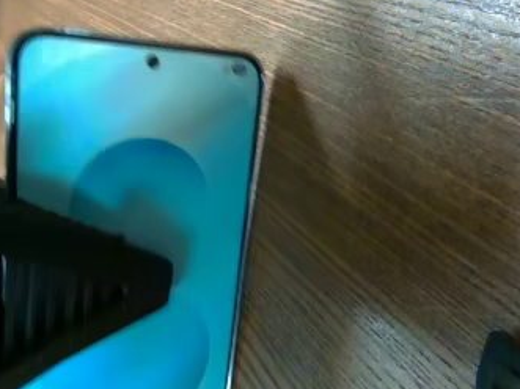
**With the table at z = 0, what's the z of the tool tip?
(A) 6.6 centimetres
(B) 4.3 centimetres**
B

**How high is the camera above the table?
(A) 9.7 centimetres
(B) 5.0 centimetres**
A

